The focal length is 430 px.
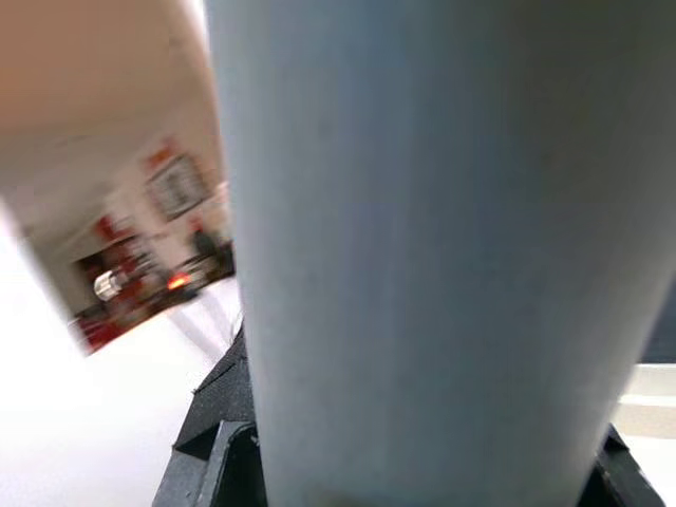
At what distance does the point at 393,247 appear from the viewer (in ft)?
0.156

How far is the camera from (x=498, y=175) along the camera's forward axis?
0.143 ft

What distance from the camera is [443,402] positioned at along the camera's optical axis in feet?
0.173

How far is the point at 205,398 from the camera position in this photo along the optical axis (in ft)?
0.260

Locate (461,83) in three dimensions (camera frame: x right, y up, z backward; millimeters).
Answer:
(12, 16, -42)

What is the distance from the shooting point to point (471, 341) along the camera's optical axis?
50mm

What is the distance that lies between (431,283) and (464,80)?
2.1 cm

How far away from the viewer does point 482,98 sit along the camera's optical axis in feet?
0.137

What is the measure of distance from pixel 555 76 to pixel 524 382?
0.034m

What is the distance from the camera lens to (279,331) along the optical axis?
0.055 metres

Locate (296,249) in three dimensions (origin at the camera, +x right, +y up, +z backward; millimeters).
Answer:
(-5, 0, -51)

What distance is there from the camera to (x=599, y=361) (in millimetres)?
54

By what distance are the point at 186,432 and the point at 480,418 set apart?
4.8 cm

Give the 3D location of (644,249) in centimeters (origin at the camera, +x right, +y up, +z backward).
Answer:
(3.5, 0.0, -4.9)

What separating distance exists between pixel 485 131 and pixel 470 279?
0.016 meters

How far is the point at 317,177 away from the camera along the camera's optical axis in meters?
0.047
